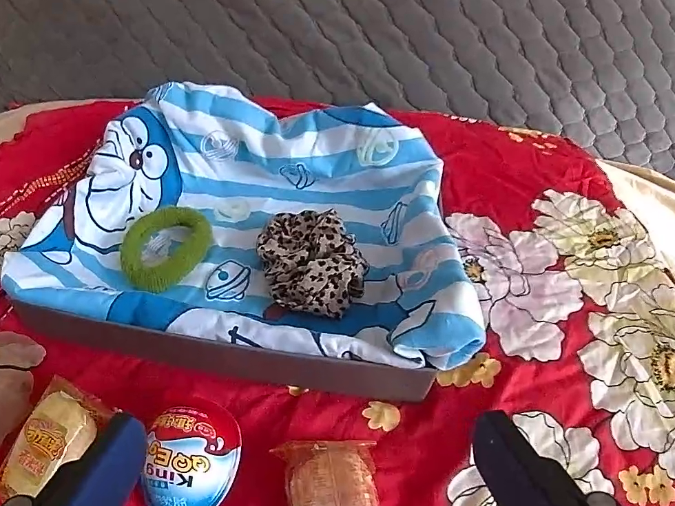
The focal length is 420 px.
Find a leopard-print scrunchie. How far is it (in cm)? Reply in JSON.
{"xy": [314, 267], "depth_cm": 26.6}
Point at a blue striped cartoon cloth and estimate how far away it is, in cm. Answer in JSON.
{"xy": [203, 149], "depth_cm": 37.3}
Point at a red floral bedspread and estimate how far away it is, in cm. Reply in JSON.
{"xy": [593, 357], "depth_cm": 24.9}
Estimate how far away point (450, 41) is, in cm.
49.9
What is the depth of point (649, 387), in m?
0.226
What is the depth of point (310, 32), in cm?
51.3
